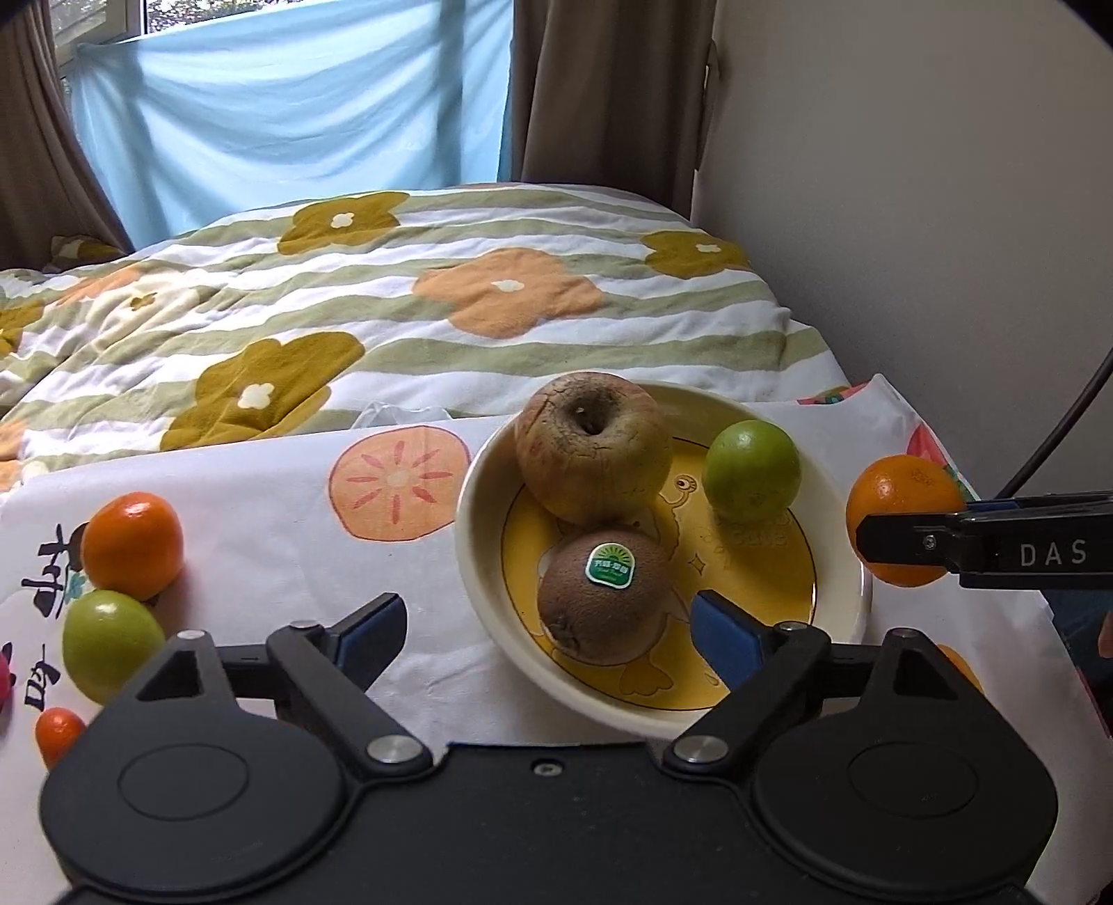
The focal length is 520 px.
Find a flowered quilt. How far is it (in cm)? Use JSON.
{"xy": [417, 298], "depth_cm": 74.2}
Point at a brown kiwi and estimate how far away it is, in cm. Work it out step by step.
Location: (601, 594)
Edges: (540, 617), (674, 579)
Size in the image = √((674 - 540)² + (617 - 579)²) = 139 px
Real size ≈ 5.7 cm
Depth = focal length · real size / size in the image = 520 · 5.7 / 139 = 21.3 cm
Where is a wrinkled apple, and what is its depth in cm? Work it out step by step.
Location: (592, 445)
Edges: (518, 464), (670, 432)
Size in the image = √((670 - 518)² + (464 - 432)²) = 155 px
Real size ≈ 7.0 cm
Depth = focal length · real size / size in the image = 520 · 7.0 / 155 = 23.5 cm
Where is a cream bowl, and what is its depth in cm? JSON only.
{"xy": [481, 557], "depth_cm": 22.2}
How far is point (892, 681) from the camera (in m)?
0.071
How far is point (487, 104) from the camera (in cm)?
118.4
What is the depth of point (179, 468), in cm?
27.5
